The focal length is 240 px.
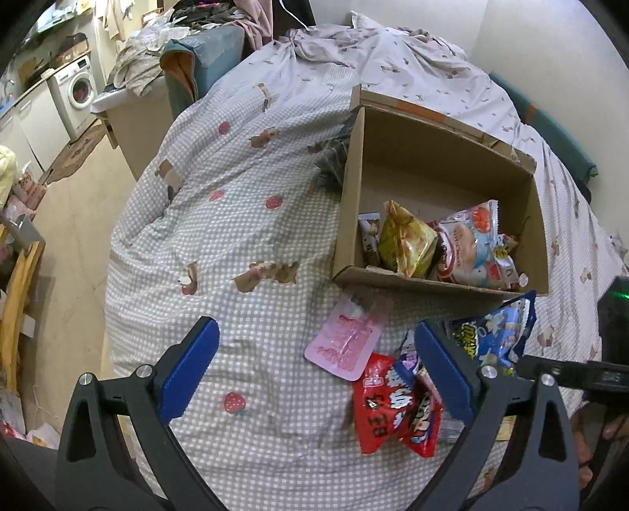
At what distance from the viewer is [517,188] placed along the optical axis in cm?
27.1

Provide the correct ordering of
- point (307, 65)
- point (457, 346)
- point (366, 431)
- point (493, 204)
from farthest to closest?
point (307, 65) > point (493, 204) > point (366, 431) > point (457, 346)

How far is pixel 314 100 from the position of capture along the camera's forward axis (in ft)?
1.448

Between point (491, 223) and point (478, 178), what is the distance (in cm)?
10.4

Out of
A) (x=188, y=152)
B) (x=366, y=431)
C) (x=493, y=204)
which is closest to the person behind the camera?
(x=366, y=431)

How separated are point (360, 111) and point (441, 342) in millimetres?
237

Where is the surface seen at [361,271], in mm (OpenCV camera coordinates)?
(36, 16, 192)

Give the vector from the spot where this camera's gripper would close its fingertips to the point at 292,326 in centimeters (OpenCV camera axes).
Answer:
(-2.2, 3.8, 9.9)

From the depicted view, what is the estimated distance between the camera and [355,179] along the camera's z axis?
21.8 cm

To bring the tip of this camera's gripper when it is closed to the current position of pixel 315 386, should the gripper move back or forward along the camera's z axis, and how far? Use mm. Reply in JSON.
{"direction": "forward", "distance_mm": 72}

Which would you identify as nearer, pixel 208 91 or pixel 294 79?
pixel 208 91

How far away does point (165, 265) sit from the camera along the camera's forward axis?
0.263 metres

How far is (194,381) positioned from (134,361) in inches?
7.78

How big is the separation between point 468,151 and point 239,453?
1.397ft

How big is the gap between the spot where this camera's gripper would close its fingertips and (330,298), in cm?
12.8

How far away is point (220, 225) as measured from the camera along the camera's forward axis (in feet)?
0.958

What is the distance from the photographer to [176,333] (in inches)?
8.10

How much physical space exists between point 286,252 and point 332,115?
0.293 metres

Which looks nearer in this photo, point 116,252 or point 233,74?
point 116,252

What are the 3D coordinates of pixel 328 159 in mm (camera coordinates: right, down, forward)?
(18, -129, 321)

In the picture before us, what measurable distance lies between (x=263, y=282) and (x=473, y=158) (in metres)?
0.312

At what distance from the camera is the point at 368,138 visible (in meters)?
0.275

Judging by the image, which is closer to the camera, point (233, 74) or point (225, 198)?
point (225, 198)

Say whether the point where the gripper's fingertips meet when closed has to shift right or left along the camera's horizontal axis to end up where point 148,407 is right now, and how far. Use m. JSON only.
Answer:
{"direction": "left", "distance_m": 0.048}

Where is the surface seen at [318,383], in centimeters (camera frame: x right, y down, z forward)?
(0.3, 12.4, 20.5)

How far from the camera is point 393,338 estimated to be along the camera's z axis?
0.238 metres

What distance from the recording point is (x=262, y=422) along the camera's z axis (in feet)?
0.593
